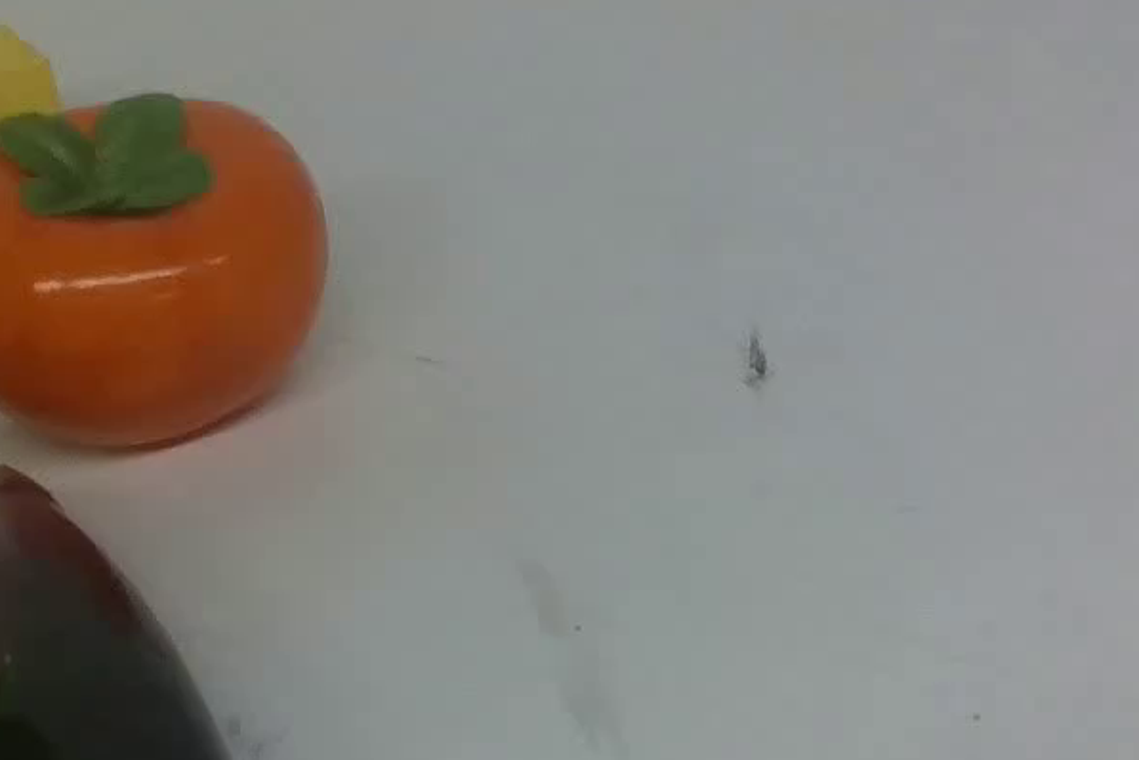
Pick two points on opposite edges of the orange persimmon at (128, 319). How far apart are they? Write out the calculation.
True size: about 7.3 cm
Opposite edges: (95, 107), (148, 443)
Size in the image = sqrt((148 - 95)^2 + (443 - 107)^2) = 340 px
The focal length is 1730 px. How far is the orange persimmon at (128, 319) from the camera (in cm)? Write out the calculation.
Distance from the camera = focal length * true size / size in the image = 1730 * 7.3 / 340 = 37.1 cm
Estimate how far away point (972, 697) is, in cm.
30.3
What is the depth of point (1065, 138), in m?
0.434
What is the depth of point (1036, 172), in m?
0.425
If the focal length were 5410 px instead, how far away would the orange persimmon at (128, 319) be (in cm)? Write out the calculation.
Distance from the camera = focal length * true size / size in the image = 5410 * 7.3 / 340 = 116.2 cm
